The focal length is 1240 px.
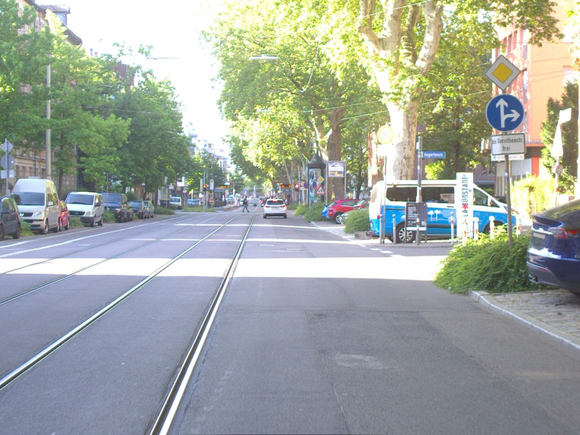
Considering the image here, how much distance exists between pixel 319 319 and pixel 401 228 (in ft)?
81.3

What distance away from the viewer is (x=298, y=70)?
260 feet

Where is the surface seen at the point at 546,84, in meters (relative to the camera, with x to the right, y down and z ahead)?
(16.24, -8.40, 78.84)

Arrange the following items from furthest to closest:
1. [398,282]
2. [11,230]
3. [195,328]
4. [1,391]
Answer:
[11,230] > [398,282] > [195,328] > [1,391]

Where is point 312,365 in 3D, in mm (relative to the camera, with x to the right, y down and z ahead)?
(198, 1321, 11132)

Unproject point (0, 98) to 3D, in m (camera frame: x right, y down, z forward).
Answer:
(-11.47, -4.67, 49.04)

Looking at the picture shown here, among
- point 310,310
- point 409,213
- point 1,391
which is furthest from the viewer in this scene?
point 409,213

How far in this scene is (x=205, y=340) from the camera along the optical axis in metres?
13.2

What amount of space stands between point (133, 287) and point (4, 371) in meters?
9.74

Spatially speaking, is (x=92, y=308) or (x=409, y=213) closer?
(x=92, y=308)

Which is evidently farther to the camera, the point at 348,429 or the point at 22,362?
the point at 22,362

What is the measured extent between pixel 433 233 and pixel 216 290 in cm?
2123

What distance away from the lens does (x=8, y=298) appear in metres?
18.4

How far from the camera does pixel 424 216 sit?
38.8 m

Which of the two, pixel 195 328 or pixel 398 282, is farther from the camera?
pixel 398 282

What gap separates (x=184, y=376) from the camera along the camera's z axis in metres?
10.7

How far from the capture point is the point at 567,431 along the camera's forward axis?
842 cm

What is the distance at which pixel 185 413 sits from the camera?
865 centimetres

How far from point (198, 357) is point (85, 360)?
1.06m

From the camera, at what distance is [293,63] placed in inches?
3144

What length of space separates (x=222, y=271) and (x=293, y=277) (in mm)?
2278

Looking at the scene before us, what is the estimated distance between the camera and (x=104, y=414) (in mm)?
8758

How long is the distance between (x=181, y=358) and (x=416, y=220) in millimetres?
27544
